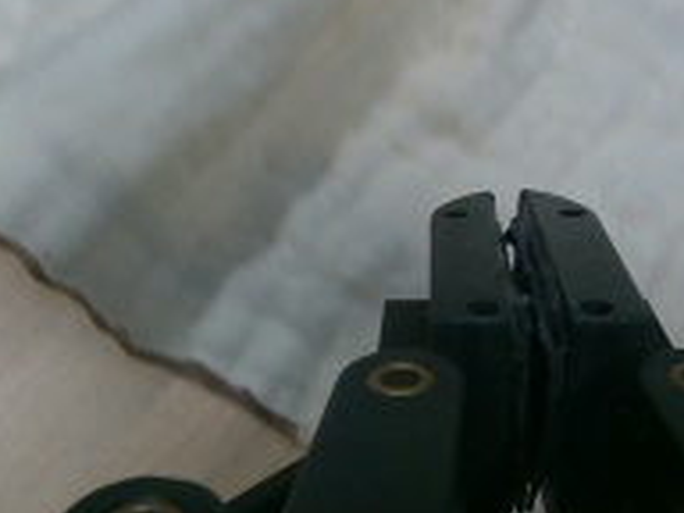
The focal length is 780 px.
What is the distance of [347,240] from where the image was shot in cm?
12.2

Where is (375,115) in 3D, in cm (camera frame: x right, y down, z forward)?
(0.6, -2.3, 12.9)

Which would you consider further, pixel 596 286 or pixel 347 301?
pixel 347 301

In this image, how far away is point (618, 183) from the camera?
124mm

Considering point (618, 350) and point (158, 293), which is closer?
point (618, 350)

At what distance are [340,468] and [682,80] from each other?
0.10 meters

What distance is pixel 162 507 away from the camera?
0.215 ft

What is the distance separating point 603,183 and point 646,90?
0.066ft

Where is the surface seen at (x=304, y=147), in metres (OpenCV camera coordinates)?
(-0.005, -0.017, 0.127)

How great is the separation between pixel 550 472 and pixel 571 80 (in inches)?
2.89

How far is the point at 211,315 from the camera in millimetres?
118

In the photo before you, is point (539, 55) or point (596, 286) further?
point (539, 55)

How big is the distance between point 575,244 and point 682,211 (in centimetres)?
4.0

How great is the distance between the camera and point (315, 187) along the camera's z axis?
0.12 metres

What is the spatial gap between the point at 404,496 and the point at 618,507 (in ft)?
0.11

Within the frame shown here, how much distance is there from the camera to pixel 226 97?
130 millimetres

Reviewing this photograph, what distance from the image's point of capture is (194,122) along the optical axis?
12.9 centimetres

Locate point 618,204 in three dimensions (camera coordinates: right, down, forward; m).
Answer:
(0.045, -0.009, 0.122)

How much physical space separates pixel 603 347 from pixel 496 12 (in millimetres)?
77

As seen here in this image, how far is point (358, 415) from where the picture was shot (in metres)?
0.07

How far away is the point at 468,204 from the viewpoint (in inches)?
4.71
